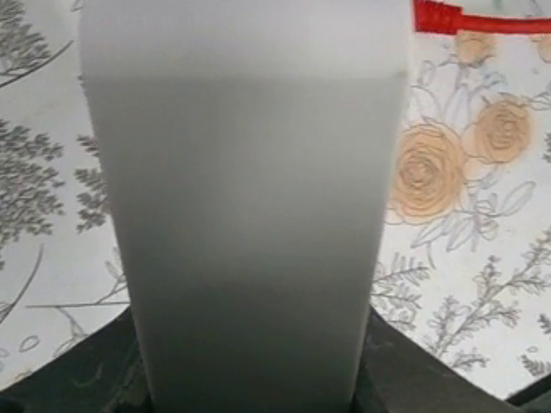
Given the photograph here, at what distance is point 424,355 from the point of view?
3.71 inches

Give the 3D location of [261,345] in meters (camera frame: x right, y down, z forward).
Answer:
(-0.002, 0.014, 0.074)

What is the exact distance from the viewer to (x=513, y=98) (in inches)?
12.06

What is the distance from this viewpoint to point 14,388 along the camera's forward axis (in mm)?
82

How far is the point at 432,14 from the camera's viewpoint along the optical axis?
0.924 feet

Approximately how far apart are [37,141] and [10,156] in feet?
0.03

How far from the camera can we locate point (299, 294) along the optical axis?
2.69 inches

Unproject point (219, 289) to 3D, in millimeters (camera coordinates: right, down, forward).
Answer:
(-5, 8, 67)

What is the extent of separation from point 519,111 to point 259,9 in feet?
0.93

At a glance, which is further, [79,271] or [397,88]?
[79,271]

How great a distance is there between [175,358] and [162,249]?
1.9 centimetres

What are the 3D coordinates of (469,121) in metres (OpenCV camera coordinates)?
(0.081, -0.035, 0.301)

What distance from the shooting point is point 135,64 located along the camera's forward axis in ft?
0.16

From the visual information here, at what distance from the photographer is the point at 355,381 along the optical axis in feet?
0.27

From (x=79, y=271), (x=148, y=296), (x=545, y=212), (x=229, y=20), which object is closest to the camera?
(x=229, y=20)

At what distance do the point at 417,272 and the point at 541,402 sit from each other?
9.6 cm

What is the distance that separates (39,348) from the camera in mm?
256

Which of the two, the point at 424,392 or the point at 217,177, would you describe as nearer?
the point at 217,177

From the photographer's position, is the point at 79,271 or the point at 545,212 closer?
the point at 79,271

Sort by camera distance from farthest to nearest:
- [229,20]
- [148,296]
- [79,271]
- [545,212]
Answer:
[545,212] > [79,271] > [148,296] > [229,20]

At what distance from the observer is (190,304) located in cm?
6.9

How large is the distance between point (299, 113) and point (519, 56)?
0.28 metres
